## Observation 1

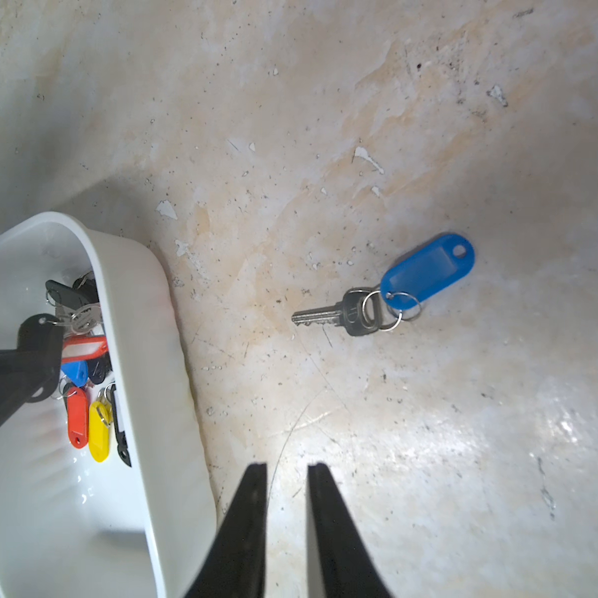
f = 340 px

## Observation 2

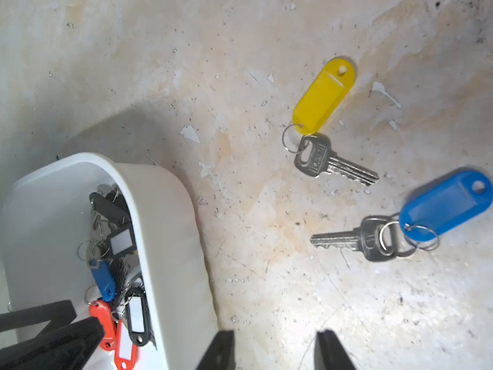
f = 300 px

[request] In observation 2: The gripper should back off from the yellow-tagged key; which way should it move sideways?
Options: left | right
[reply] left
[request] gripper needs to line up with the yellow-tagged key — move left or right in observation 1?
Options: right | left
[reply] left
